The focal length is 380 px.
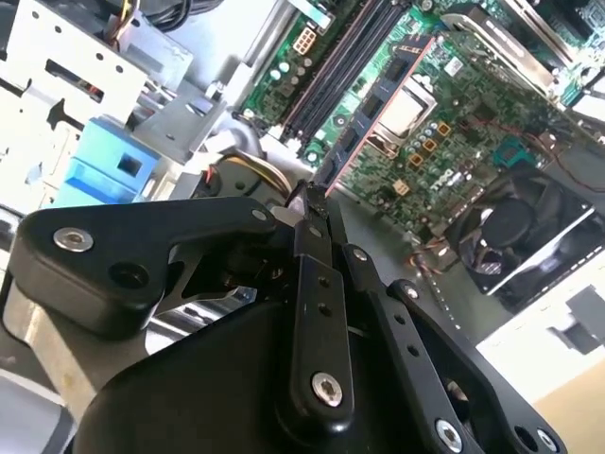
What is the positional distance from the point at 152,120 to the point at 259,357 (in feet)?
0.663

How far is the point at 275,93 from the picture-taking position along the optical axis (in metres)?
0.333

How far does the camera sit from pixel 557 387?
57.4 centimetres

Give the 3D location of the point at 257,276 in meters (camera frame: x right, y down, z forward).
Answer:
(-0.013, 0.015, 0.112)

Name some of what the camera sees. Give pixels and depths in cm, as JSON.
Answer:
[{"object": "motherboard", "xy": [455, 103], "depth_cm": 34.0}]

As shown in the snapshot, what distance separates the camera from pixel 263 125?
346 mm

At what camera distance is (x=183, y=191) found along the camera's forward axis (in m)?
0.282

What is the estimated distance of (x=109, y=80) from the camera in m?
0.189

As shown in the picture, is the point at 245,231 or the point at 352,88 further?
the point at 352,88

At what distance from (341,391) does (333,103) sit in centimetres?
30.3

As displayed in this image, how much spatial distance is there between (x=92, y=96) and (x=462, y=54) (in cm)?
28.4

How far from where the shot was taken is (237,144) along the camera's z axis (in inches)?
14.53

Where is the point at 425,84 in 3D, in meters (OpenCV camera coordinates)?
(0.110, -0.125, 0.328)

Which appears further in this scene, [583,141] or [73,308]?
[583,141]

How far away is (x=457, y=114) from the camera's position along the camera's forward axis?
1.136 feet

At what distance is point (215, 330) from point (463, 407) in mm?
61

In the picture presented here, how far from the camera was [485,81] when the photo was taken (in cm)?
33.2

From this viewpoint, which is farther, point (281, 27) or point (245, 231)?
point (281, 27)
